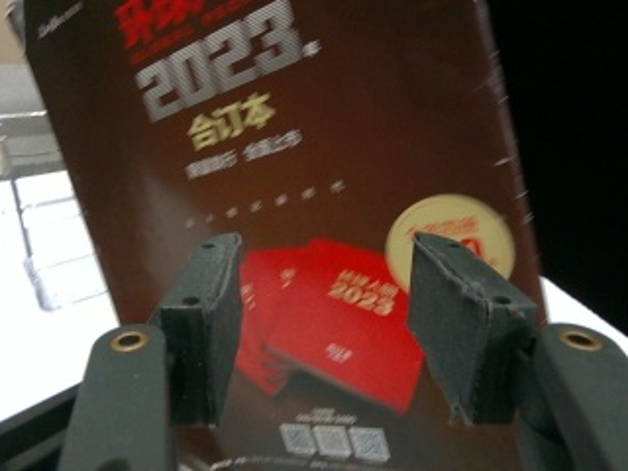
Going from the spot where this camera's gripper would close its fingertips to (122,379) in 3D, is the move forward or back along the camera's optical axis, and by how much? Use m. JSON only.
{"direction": "back", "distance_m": 0.056}

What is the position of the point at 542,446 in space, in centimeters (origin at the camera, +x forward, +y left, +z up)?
(6.7, -3.5, -3.2)

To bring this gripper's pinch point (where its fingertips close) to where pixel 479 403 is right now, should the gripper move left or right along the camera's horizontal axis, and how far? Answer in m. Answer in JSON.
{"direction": "right", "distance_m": 0.026}

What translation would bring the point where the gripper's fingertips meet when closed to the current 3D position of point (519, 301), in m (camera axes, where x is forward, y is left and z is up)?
(-0.039, -0.032, -0.004)

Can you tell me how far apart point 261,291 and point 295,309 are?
1.8 centimetres

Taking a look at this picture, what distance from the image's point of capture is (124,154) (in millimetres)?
209

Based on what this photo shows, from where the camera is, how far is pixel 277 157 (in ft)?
0.587

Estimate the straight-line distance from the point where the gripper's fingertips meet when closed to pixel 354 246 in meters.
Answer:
0.064

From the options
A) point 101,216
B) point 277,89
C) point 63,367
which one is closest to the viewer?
point 277,89

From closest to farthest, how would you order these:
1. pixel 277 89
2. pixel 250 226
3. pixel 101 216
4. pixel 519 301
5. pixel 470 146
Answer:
pixel 519 301 → pixel 470 146 → pixel 277 89 → pixel 250 226 → pixel 101 216

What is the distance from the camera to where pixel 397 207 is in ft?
0.543

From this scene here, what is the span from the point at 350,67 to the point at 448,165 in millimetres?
50

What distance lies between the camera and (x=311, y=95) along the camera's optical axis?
16.5cm

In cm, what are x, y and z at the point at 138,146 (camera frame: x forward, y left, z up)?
(20.4, 8.6, 4.4)

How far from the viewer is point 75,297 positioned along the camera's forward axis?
0.314 metres

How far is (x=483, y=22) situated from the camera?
0.136 meters

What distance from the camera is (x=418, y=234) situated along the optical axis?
10.6 centimetres

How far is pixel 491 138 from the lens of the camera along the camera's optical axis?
5.72 inches

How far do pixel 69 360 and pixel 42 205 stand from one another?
0.177 m

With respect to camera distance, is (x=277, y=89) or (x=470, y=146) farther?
(x=277, y=89)

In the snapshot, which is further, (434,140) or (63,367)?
(63,367)

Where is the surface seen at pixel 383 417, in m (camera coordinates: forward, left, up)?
(0.191, -0.031, -0.081)

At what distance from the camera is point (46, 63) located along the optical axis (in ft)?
0.694

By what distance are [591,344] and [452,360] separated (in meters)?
0.024

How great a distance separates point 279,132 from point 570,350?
0.445 ft

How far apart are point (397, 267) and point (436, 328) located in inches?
3.23
